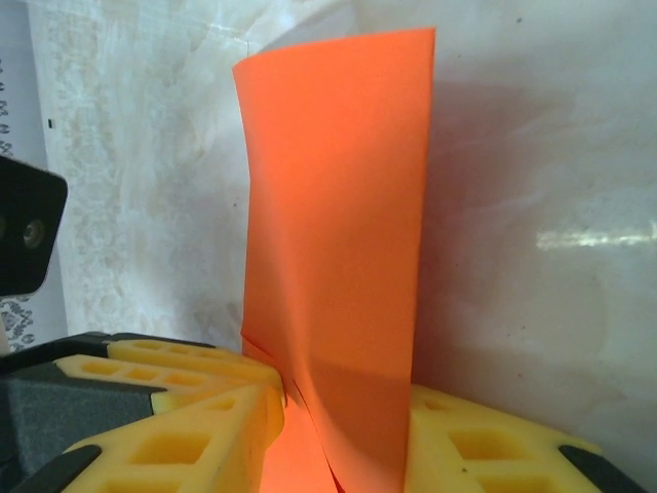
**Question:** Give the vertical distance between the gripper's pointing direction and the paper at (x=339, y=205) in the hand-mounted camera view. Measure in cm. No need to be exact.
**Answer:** 4 cm up.

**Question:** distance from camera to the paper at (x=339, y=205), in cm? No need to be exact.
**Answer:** 8 cm.

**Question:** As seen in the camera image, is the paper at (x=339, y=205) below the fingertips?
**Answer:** No.

